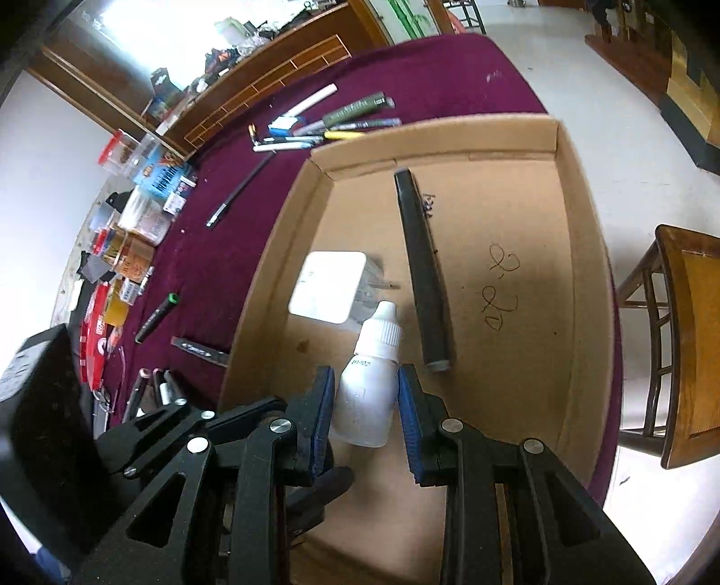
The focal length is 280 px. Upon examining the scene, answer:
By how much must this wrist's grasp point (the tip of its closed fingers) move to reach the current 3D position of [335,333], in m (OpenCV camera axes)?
(-0.019, -0.017, 0.057)

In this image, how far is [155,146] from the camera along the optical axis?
1.222 feet

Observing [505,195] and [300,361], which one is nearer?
[505,195]

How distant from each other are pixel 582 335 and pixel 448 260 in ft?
0.297

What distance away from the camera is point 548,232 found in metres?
0.136

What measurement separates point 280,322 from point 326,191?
0.413 feet

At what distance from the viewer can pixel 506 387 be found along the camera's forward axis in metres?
0.123

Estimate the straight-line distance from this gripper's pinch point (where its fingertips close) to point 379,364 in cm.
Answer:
2.1

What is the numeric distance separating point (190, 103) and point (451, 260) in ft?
4.916

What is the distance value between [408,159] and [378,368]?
0.168 meters

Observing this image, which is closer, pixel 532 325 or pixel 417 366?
pixel 532 325

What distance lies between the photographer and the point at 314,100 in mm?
346

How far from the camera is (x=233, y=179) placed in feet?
1.218

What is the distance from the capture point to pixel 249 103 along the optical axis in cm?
89.9

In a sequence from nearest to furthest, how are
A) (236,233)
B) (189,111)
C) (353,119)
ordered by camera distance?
(353,119) → (236,233) → (189,111)

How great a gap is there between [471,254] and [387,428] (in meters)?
0.110

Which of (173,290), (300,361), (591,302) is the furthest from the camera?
(173,290)

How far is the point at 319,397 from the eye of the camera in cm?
9.7

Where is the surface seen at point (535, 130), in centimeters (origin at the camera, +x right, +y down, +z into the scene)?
(11.5, -11.5, 12.9)

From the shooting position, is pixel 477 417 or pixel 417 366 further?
pixel 417 366

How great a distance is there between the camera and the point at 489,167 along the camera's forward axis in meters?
0.168

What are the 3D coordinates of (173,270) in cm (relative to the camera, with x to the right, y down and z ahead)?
(-30.2, -5.4, 36.8)

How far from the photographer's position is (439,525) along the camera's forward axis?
4.35 inches

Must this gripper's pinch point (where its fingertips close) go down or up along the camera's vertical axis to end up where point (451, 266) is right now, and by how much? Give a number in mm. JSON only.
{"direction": "up", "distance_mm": 59}

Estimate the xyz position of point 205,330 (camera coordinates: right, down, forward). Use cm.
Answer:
(-17.3, 2.9, 27.1)

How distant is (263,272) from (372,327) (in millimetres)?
114

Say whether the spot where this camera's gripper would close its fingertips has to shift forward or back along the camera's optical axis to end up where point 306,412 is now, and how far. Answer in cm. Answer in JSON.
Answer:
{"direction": "back", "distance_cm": 4.1}
